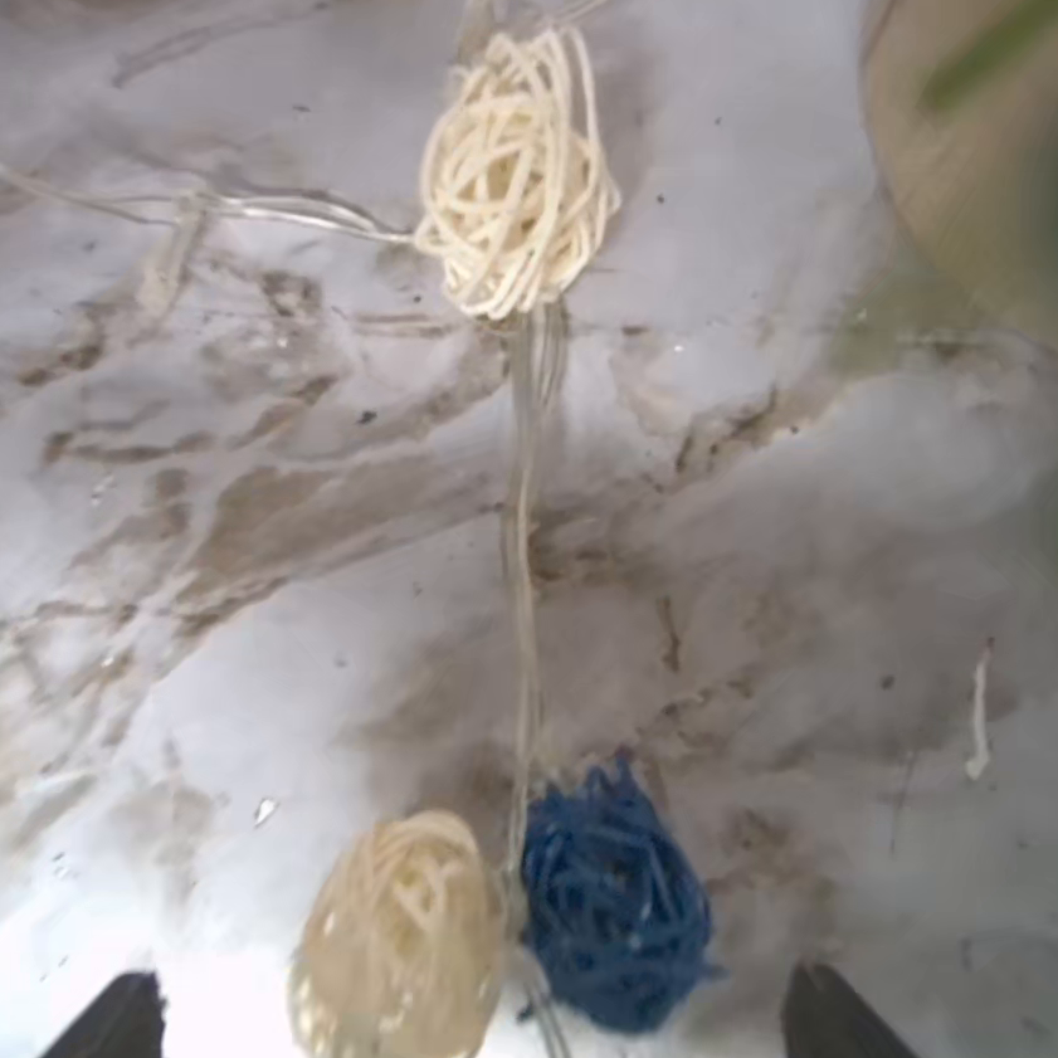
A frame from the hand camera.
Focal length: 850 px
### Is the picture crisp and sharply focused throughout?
No, it looks soft and somewhat blurry, with smeared fine detail.

### What depth does the camera see the blue ball at pixel <610, 911> at in centimeters? Round it. Use a full sentence.
The blue ball at pixel <610, 911> sits 11 cm from the camera.

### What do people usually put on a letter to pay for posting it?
A postage stamp

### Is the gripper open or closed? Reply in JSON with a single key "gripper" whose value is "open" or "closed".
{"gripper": "open"}

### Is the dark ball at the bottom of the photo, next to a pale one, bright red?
No, that ball is blue.

